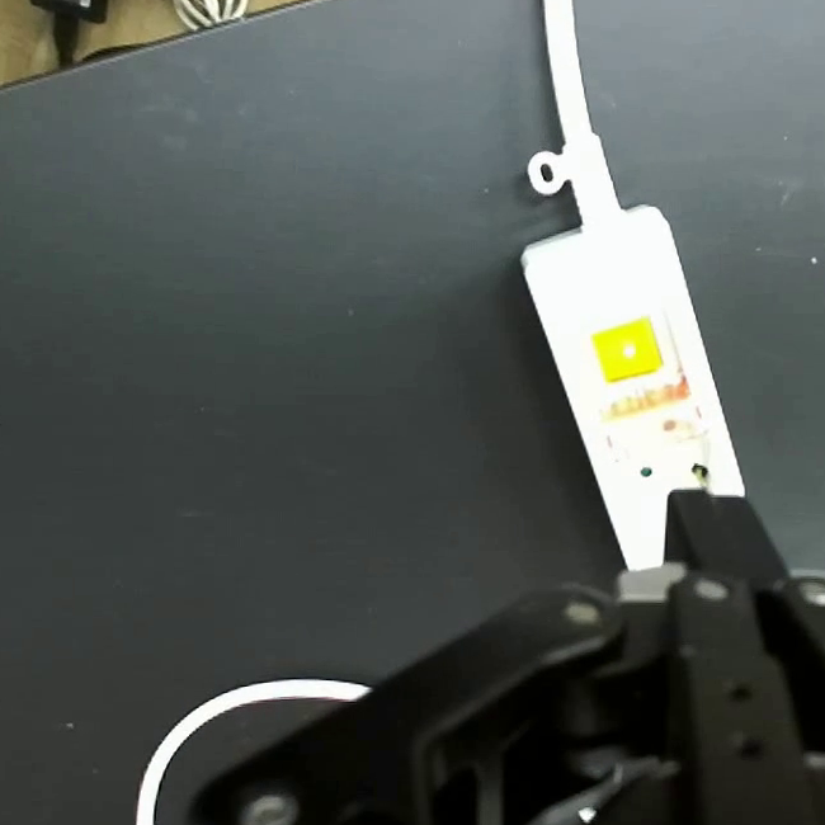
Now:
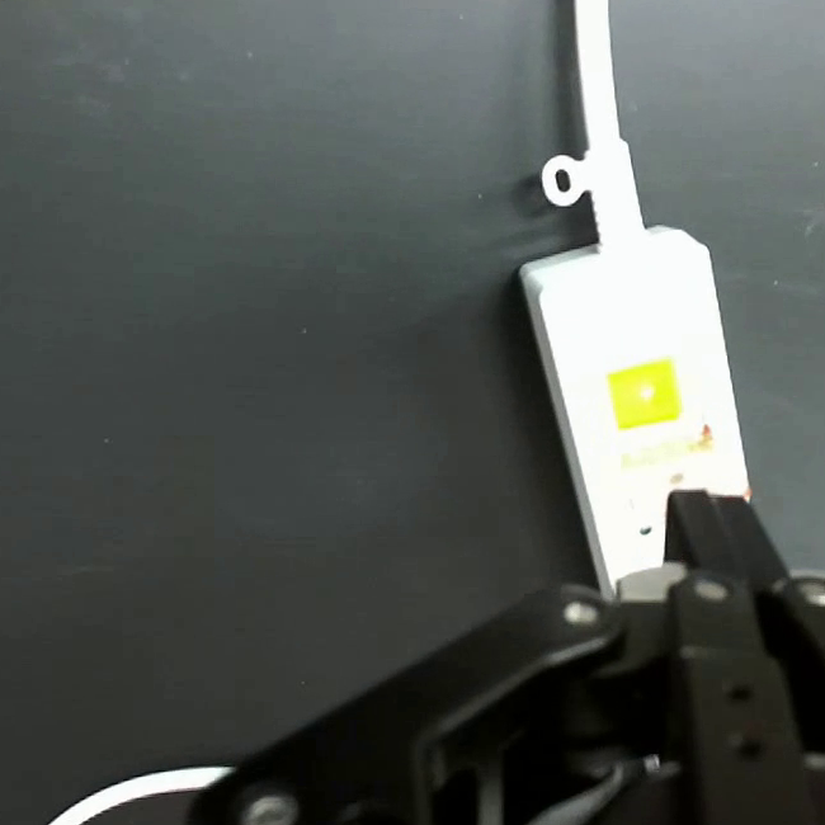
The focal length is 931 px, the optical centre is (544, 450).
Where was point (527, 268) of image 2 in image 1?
[527, 249]
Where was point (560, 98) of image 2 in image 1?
[544, 101]
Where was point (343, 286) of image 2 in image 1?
[378, 273]
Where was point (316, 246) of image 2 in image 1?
[354, 242]
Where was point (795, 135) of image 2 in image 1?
[763, 115]
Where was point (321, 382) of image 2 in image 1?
[366, 355]
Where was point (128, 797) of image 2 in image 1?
[237, 704]
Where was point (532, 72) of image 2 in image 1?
[522, 82]
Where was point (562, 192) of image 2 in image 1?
[547, 182]
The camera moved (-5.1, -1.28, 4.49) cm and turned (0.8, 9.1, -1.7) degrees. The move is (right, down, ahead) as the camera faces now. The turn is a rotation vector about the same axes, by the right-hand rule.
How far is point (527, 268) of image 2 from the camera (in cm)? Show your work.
Match in image 1: (527, 249)
Lens distortion: small
With the camera's turn undone = (527, 249) rotated by (-0.8, -9.1, 1.7) degrees = (384, 257)
Parallax in x = 384 - 527 = -143 px
Pixels from centre = 384 - 544 = -160 px
Depth = (focal length × move right - pixels from centre × move ahead) / parallax = (931 × (-5.1) - (-160) × 4.49) / (-143) = (-4748.1 - (-718.4)) / (-143) = -4029.7 / (-143) = 28.2 cm
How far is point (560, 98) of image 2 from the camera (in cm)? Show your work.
Match in image 1: (544, 101)
Lens distortion: small
With the camera's turn undone = (544, 101) rotated by (-0.8, -9.1, 1.7) degrees = (406, 110)
Parallax in x = 406 - 560 = -154 px
Pixels from centre = 406 - 544 = -138 px
Depth = (focal length × move right - pixels from centre × move ahead) / parallax = (931 × (-5.1) - (-138) × 4.49) / (-154) = (-4748.1 - (-619.62)) / (-154) = -4128.48 / (-154) = 26.8 cm
